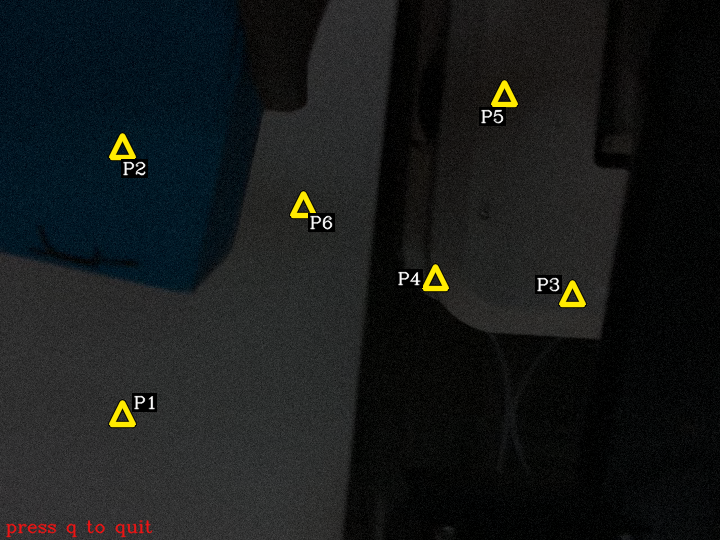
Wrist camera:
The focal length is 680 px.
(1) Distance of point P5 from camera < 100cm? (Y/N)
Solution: Y.
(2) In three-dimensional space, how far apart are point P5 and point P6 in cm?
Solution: 29.6
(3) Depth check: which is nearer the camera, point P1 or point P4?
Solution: point P1
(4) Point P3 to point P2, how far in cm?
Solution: 52.2
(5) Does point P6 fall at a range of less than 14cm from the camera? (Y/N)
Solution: N.
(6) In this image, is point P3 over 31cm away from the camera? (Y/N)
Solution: Y.
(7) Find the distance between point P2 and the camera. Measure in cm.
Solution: 10.0
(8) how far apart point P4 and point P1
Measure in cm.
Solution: 31.3
